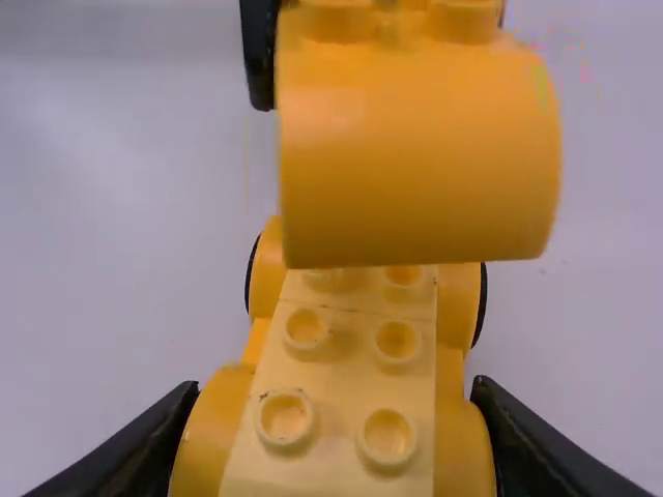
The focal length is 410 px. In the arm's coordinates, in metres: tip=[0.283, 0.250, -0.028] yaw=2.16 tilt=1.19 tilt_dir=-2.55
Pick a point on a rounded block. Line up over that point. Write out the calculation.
Rounded block: at (414, 155)
Going straight down, the gripper lands at: (335, 402)
Gap right in the image ~ 0.009 m
Gap up in the image ~ 0.001 m
Image right, in the arm's axes = (cos(yaw), sin(yaw)) = (cos(2.16), sin(2.16)) = (-0.556, 0.831)
Image up, in the arm's axes = (-sin(yaw), cos(yaw)) = (-0.831, -0.556)
Move = gap right * image right + gap up * image up = 0.009 * (-0.556, 0.831) + 0.001 * (-0.831, -0.556) = (-0.006, 0.007) m
Target = tip + move = (0.283, 0.250) + (-0.006, 0.007) = (0.277, 0.257) m
Distance to move = sqrt((-0.006)**2 + 0.007**2) = 0.009 m
Already lined up (within 0.02 m)? 0.009 < 0.02, so yes
